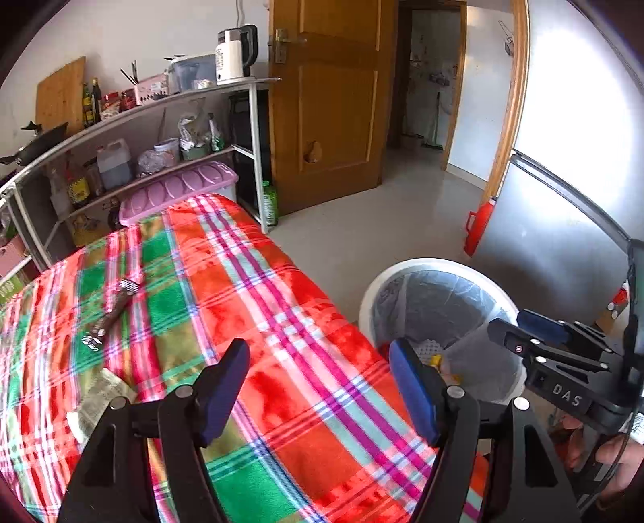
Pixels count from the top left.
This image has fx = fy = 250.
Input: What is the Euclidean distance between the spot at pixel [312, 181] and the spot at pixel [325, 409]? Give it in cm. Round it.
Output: 127 centimeters
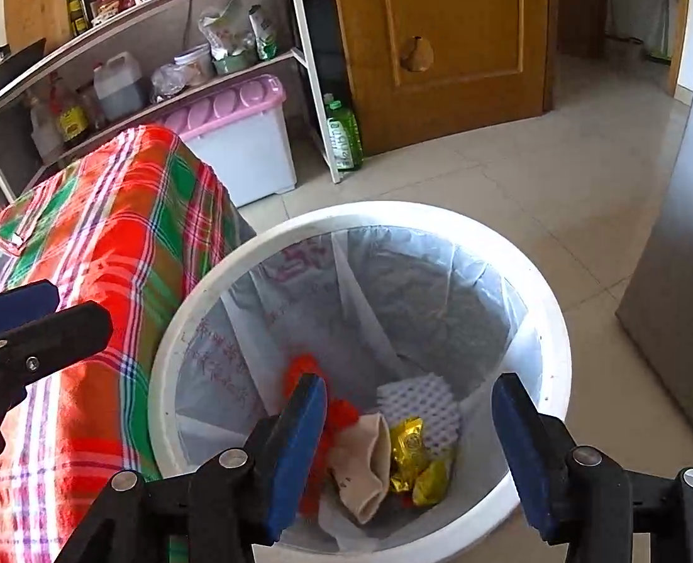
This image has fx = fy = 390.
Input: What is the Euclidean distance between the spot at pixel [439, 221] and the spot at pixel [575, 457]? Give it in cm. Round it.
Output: 21 centimeters
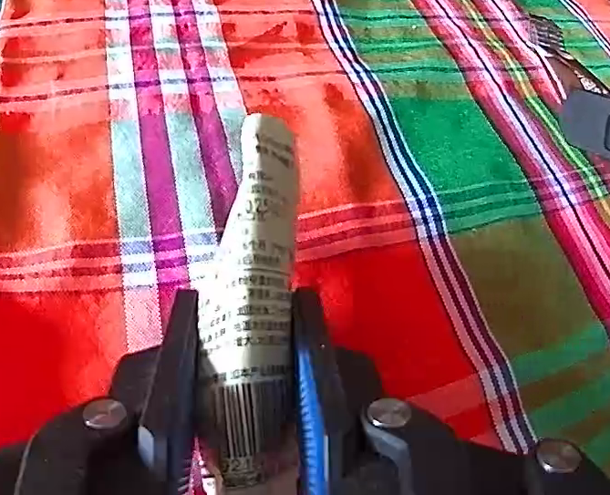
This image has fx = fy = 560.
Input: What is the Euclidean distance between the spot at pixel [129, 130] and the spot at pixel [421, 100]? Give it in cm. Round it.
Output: 10 centimeters
